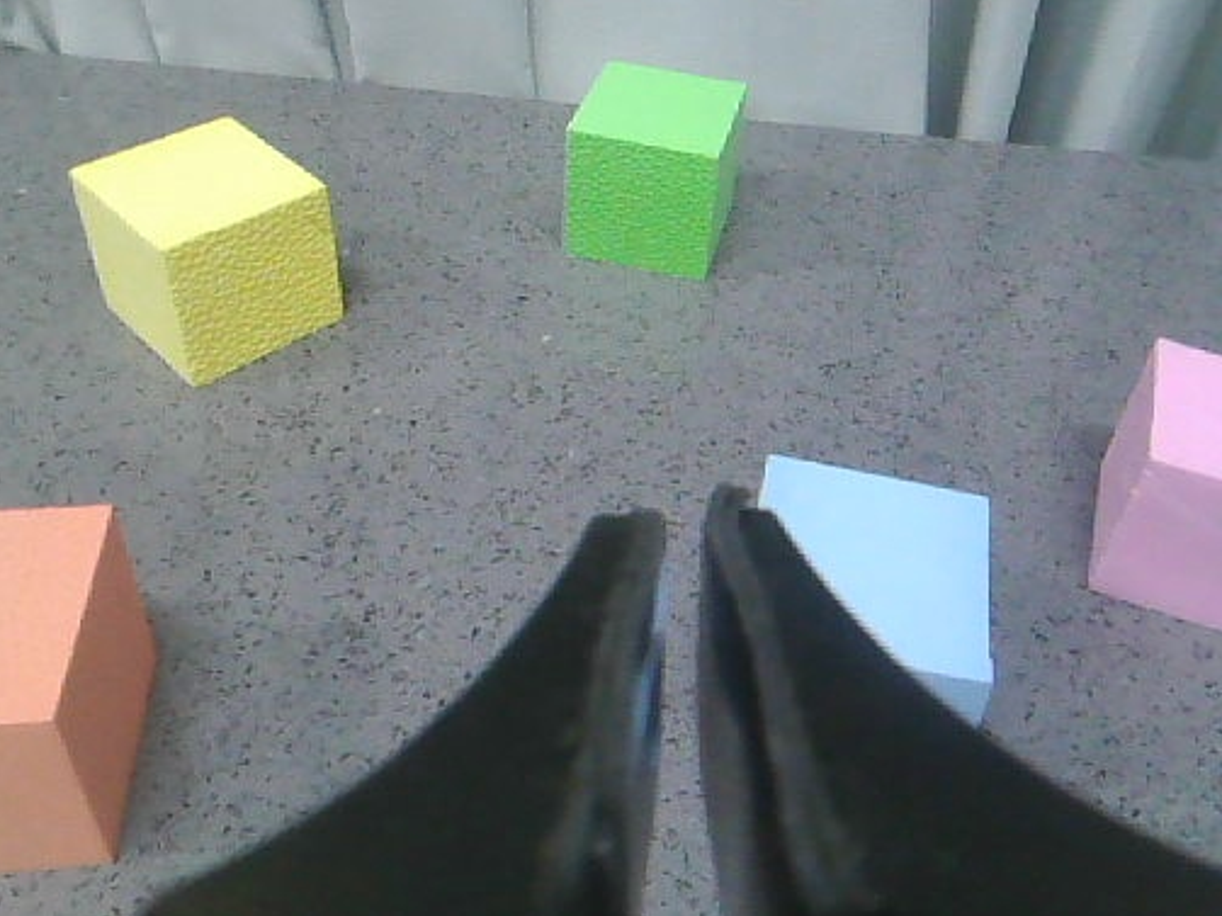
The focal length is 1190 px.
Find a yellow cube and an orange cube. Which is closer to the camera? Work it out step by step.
Yellow cube: pixel (207, 227), depth ≈ 38.8 cm
Orange cube: pixel (30, 652), depth ≈ 26.1 cm
Comparison: 26.1 < 38.8
Closer to the camera: orange cube
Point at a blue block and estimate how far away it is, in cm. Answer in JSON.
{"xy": [900, 547], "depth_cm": 30.6}
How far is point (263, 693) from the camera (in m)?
0.327
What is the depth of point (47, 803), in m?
0.269
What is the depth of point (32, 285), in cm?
45.2
